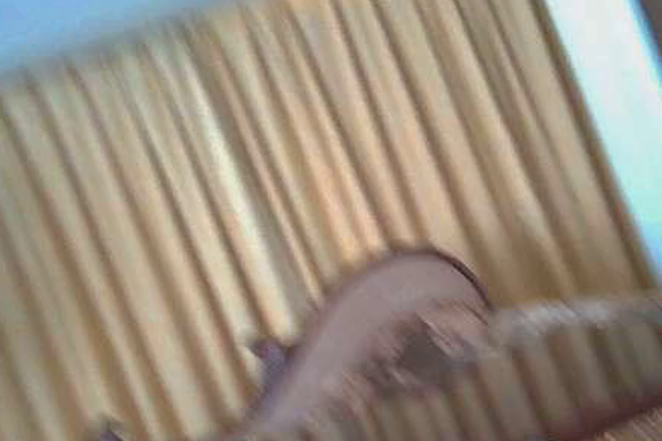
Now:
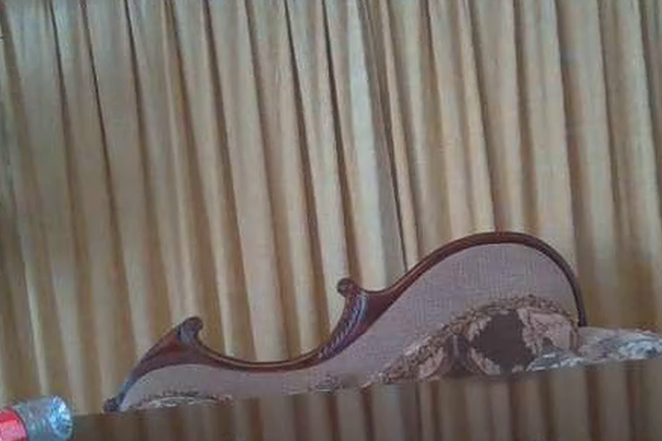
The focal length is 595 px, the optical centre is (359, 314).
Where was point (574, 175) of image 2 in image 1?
[446, 178]
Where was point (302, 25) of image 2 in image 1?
[145, 101]
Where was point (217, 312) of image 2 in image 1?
[133, 403]
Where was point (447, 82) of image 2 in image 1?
[303, 122]
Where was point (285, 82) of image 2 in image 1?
[144, 160]
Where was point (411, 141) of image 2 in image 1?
[284, 186]
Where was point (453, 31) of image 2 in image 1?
[295, 73]
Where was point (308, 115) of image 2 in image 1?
[175, 187]
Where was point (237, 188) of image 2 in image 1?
[122, 276]
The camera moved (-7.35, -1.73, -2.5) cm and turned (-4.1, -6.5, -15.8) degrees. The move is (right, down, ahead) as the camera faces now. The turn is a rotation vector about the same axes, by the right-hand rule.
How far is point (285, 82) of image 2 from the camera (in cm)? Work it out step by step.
Match in image 1: (144, 160)
Lens distortion: small
Without the rotation = (144, 160) rotated by (4.1, 6.5, 15.8) degrees = (267, 76)
Shift in x = 267 - 285 = -18 px
Pixels from centre = 267 - 359 = -92 px
Depth = (focal length × move right - pixels from centre × move ahead) / shift = (595 × (-7.35) - (-92) × (-2.5)) / (-18) = (-4373.25 - 230) / (-18) = -4603.25 / (-18) = 255.7 cm
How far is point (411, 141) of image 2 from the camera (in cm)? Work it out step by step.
Match in image 1: (284, 186)
Lens distortion: small
Without the rotation = (284, 186) rotated by (4.1, 6.5, 15.8) degrees = (394, 135)
Shift in x = 394 - 411 = -17 px
Pixels from centre = 394 - 359 = 35 px
Depth = (focal length × move right - pixels from centre × move ahead) / shift = (595 × (-7.35) - 35 × (-2.5)) / (-17) = (-4373.25 - (-87.5)) / (-17) = -4285.75 / (-17) = 252.1 cm
